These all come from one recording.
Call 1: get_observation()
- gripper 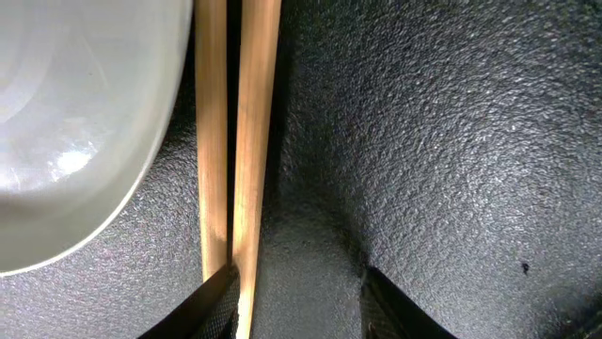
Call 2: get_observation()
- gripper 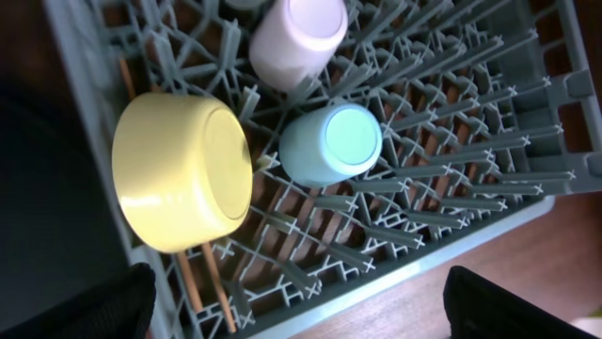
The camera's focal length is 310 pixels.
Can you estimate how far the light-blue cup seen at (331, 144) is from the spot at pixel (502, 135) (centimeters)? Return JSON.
{"value_cm": 28.9}

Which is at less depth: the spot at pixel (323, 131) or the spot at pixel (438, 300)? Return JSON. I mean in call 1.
{"value": "spot at pixel (323, 131)"}

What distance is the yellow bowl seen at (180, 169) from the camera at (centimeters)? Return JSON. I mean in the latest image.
{"value_cm": 17.5}

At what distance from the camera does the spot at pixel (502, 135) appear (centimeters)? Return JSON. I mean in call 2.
{"value_cm": 39.3}

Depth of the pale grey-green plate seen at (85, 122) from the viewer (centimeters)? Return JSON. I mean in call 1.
{"value_cm": 8.0}

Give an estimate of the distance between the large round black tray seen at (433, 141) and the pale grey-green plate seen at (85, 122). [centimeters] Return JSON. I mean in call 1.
{"value_cm": 9.1}

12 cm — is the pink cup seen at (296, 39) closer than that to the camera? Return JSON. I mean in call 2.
{"value": false}

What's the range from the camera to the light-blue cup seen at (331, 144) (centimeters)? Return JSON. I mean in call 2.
{"value_cm": 23.4}

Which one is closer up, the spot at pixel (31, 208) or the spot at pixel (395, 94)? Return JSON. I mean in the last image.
{"value": "spot at pixel (31, 208)"}

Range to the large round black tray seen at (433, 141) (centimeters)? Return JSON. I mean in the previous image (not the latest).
{"value_cm": 7.8}

